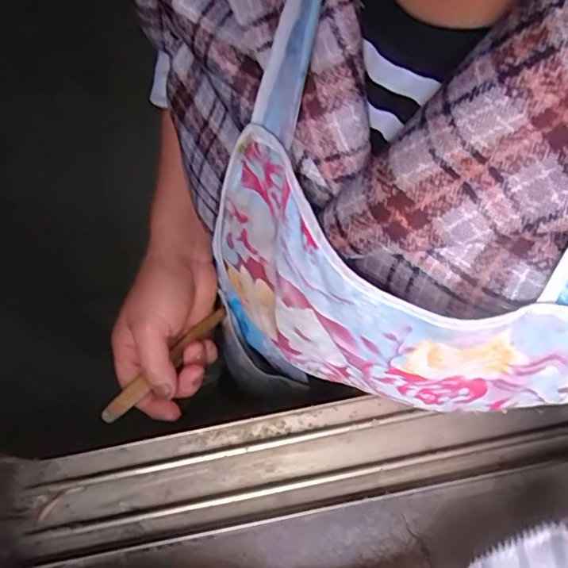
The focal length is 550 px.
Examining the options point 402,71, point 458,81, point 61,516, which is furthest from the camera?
point 61,516

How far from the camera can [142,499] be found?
37.1 cm

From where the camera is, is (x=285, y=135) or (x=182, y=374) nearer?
(x=285, y=135)

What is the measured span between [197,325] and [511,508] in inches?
10.73

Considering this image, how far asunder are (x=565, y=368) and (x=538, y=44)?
155 mm

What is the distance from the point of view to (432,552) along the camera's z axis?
36.4 cm

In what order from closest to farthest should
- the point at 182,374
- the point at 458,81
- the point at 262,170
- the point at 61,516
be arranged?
the point at 458,81, the point at 262,170, the point at 61,516, the point at 182,374

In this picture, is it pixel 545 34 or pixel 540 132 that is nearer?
pixel 545 34

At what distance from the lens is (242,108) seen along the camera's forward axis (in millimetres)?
256

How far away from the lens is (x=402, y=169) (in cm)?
19.4

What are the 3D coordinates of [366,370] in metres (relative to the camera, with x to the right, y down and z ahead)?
(0.041, 0.043, 0.275)

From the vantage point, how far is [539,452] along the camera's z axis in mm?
366

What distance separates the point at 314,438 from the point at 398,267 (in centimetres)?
17.6

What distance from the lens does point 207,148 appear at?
0.306 meters

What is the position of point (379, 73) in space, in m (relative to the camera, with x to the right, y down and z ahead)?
(0.037, -0.082, 0.215)

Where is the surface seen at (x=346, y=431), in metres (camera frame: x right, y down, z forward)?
(0.043, 0.101, 0.379)

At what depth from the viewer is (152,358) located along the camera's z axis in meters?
0.416

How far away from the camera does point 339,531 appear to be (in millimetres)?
372

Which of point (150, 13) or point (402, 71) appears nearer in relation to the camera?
point (402, 71)

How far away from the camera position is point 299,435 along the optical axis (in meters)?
0.380

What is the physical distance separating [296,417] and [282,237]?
6.90 inches

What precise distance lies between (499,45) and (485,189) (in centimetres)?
4.8

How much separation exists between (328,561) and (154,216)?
28.1cm
